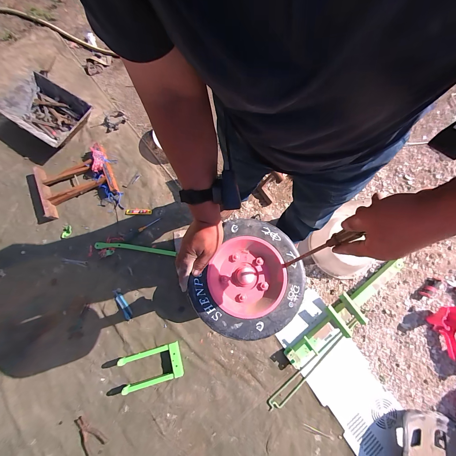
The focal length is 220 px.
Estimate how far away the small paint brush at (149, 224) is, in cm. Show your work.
Edge pixels: (138, 231), (160, 218)
Physical size across the view ~ 14.0 cm
Size in the image = sqrt((160 - 138)**2 + (231 - 218)**2) = 26 px
Depth = focal length * physical size / size in the image = 220 * 14.0 / 26 = 118.5 cm
